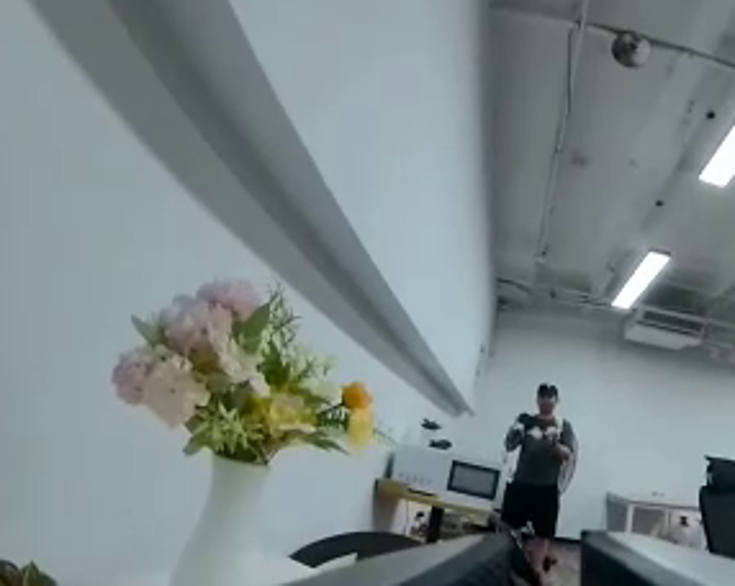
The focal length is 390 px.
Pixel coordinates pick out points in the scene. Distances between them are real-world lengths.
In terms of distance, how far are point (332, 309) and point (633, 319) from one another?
13.033 ft

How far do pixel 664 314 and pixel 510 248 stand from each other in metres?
2.049

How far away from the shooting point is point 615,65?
186.9cm

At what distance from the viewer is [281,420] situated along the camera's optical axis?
36.8 cm

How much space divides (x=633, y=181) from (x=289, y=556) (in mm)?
3228

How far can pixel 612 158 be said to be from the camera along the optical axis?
2.469 m

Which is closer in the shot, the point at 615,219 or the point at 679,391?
the point at 615,219

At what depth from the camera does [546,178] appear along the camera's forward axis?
9.315ft

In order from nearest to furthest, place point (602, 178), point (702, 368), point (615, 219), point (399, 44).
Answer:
point (399, 44) → point (602, 178) → point (615, 219) → point (702, 368)

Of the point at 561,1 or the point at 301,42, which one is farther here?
the point at 561,1

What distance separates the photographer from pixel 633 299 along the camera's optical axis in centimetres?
326.3

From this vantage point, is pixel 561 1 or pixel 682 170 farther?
pixel 682 170

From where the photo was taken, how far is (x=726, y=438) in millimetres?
3071

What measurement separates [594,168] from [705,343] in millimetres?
2881

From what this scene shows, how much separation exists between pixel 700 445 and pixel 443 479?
12.460 ft

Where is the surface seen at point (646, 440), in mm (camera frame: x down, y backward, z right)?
(1729, -3483, 3124)

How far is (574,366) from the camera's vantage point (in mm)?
4228

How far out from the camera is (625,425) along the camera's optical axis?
366.4 cm

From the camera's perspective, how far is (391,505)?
207.7 cm

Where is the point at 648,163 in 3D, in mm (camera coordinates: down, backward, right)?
(-1071, -2337, 1961)

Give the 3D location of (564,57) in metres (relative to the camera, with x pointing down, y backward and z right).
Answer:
(-1.411, -1.920, 0.985)

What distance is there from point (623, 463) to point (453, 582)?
4.788 metres

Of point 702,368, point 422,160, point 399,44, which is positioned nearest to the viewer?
point 399,44
